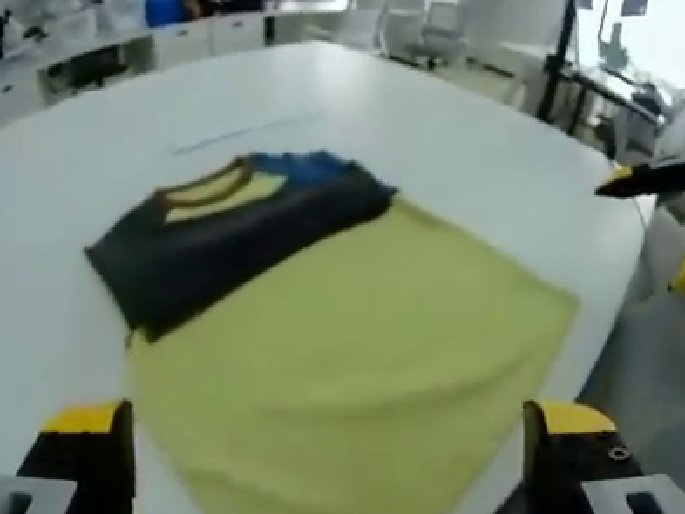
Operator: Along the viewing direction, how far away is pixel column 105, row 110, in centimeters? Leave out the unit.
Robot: 66.1
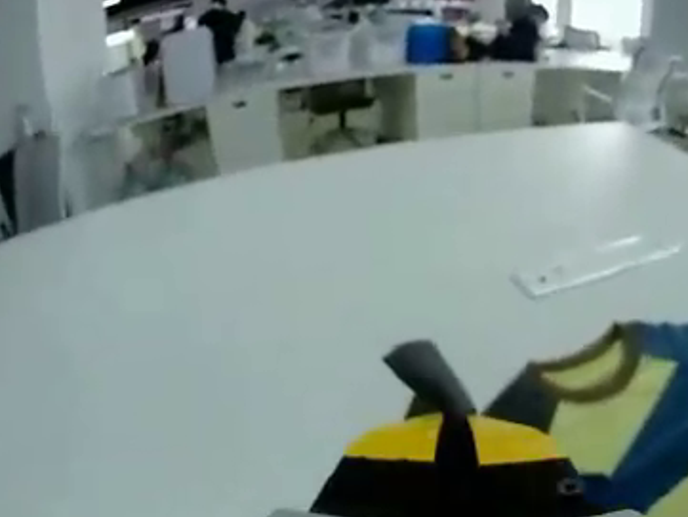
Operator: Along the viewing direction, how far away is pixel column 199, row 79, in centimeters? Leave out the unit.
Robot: 201.0
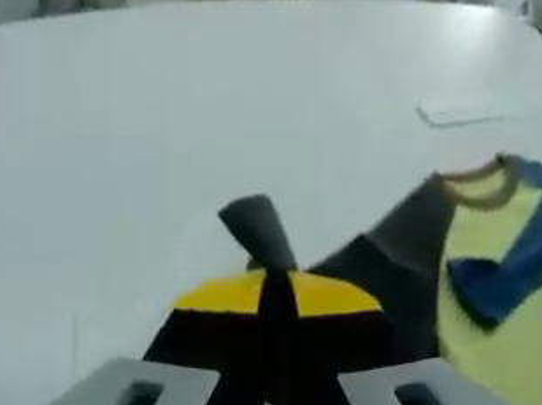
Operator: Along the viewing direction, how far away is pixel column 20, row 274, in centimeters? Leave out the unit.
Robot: 30.0
